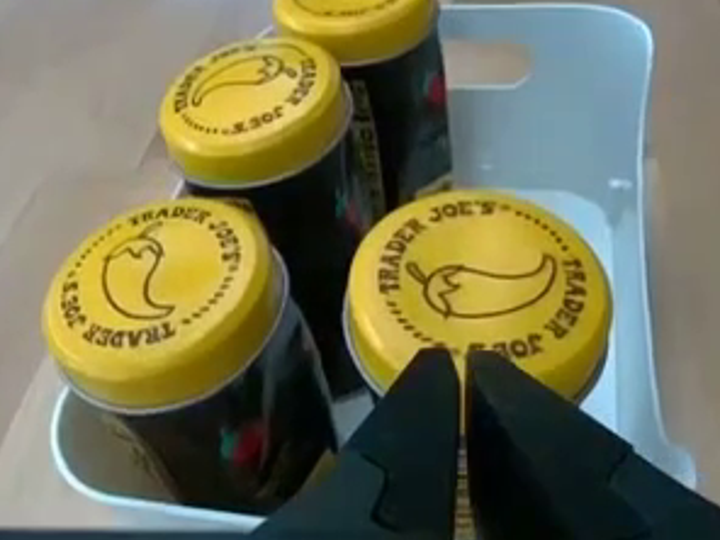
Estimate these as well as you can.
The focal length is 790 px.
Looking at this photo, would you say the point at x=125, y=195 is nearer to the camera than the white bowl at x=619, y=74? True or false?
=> False.
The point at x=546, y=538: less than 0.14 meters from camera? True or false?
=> True.
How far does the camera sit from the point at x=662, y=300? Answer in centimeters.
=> 27.8 centimeters.
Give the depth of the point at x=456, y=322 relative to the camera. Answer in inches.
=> 5.4 inches.
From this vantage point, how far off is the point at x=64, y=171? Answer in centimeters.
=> 38.2 centimeters.
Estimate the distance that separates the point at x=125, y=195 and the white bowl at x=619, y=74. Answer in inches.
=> 8.7 inches.
